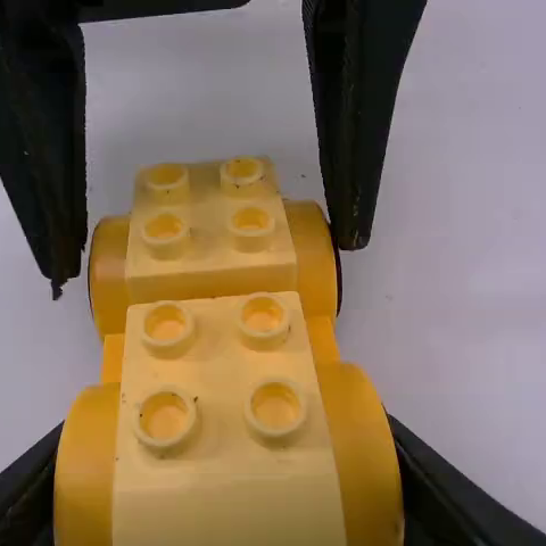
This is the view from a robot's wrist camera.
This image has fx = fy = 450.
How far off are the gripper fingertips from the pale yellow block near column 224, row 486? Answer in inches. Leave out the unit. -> 1.2
